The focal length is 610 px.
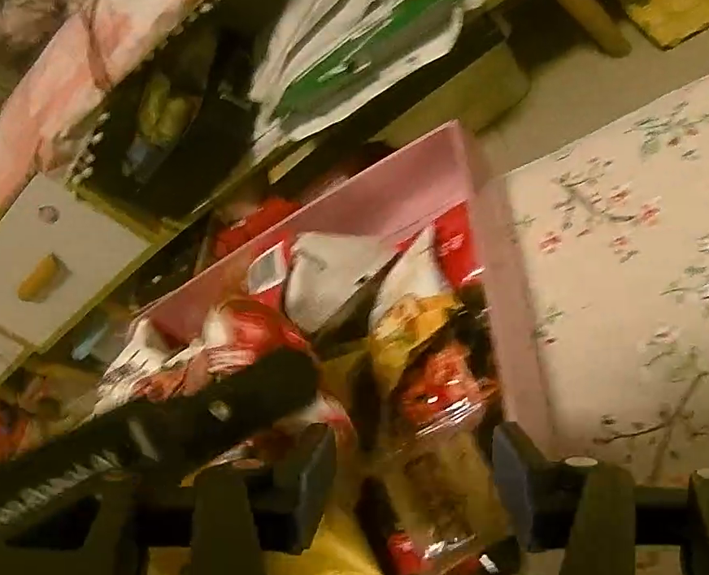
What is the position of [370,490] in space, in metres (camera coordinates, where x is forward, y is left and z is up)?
(0.221, -0.005, -0.077)

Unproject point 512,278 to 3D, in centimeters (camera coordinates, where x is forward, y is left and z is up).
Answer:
(23.6, -6.3, 0.4)

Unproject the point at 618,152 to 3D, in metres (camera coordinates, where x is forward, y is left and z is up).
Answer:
(0.249, -0.117, 0.062)

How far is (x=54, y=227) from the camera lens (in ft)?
2.519

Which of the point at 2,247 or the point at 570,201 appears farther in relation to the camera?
the point at 2,247

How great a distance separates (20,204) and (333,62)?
0.463 m

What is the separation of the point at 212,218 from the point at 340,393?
651 millimetres

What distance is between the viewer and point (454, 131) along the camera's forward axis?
25.8 cm

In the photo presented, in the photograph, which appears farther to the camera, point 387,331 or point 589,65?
point 589,65

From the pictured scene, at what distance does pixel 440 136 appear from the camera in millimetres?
265

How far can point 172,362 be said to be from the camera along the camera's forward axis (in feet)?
1.008

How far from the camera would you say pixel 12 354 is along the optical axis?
984mm

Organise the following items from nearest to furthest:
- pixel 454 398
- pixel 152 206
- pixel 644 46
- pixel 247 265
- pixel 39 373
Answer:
pixel 454 398
pixel 247 265
pixel 644 46
pixel 152 206
pixel 39 373

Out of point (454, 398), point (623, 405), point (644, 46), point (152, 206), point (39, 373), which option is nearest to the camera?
point (623, 405)

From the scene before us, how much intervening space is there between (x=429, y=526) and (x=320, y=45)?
1.819ft

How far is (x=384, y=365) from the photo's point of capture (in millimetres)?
235

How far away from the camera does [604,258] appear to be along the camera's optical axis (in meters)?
0.230

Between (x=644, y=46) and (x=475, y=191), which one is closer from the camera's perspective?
(x=475, y=191)

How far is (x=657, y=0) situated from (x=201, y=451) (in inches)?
30.50

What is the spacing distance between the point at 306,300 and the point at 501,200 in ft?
0.329

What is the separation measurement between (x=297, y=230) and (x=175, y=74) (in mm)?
453

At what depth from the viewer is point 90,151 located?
2.241ft

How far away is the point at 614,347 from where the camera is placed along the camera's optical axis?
21.0cm
